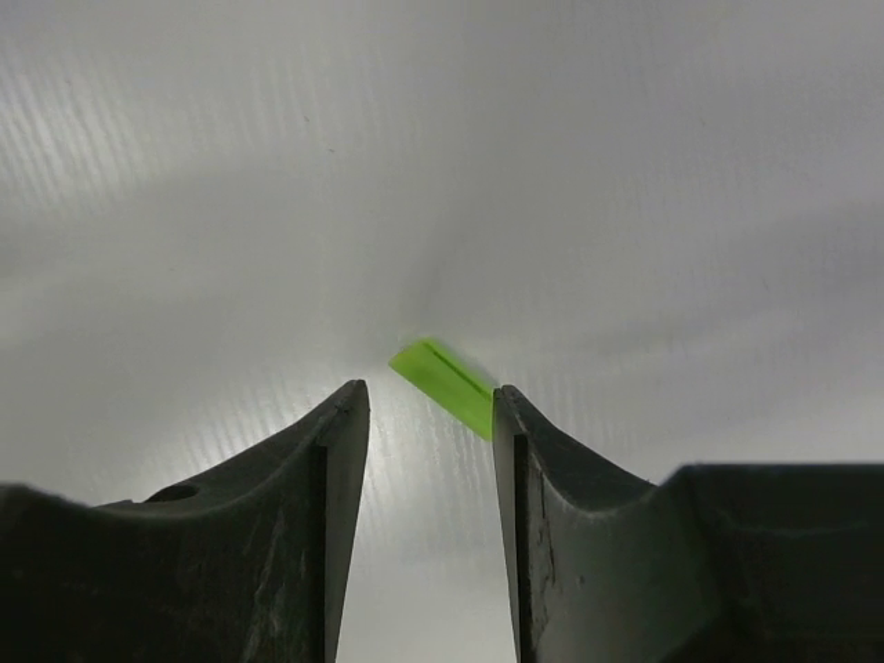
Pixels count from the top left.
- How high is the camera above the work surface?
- 17.0 cm
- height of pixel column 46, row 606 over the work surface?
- 14.1 cm
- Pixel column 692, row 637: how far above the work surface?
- 14.1 cm
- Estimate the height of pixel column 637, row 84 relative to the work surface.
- 0.0 cm
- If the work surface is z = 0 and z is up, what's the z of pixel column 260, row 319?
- 0.0 cm
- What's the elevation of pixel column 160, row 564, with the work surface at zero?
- 13.1 cm
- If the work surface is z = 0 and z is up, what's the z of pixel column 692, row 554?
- 13.9 cm
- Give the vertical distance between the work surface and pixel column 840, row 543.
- 14.1 cm
